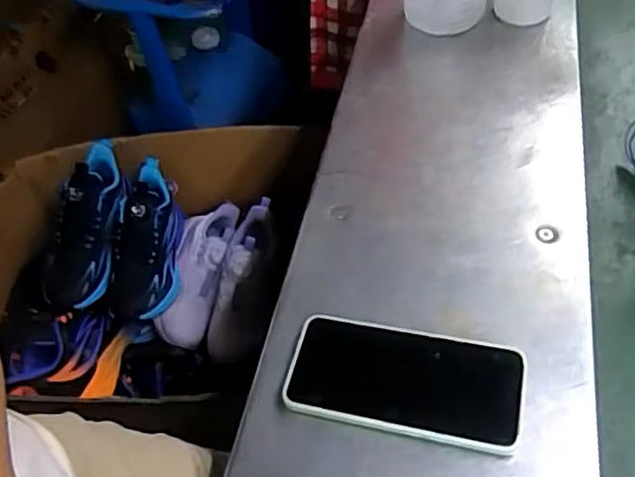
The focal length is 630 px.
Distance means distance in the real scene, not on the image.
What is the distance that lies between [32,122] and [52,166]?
61.3 cm

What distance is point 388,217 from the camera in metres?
0.554

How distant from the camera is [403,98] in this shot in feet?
2.108

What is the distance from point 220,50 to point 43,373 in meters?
0.977

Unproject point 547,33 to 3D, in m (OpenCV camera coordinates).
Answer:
(0.256, -0.228, 0.701)

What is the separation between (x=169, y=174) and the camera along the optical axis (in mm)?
969

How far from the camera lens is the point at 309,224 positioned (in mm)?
550

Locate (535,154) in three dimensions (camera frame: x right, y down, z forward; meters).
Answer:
(0.199, -0.077, 0.575)

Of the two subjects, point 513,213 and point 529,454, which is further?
point 513,213

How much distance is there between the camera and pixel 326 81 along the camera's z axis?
1099 mm

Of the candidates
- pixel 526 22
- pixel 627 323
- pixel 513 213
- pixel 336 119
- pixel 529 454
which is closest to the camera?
pixel 529 454

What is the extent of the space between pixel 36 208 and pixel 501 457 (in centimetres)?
76.2

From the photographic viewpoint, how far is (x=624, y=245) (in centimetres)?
52.7

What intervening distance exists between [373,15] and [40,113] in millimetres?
990

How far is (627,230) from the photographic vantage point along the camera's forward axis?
1.763 ft

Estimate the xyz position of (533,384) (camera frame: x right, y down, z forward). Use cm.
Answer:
(15.0, 10.1, 43.6)

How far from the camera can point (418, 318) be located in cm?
47.6

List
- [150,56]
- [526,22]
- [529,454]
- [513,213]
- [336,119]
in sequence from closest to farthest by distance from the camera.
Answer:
1. [529,454]
2. [513,213]
3. [336,119]
4. [526,22]
5. [150,56]

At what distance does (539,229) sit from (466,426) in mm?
194

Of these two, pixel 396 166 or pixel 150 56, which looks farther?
pixel 150 56

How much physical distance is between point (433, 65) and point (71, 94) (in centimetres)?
99.9

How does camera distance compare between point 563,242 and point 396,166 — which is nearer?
point 563,242

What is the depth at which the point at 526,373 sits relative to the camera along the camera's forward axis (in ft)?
1.428
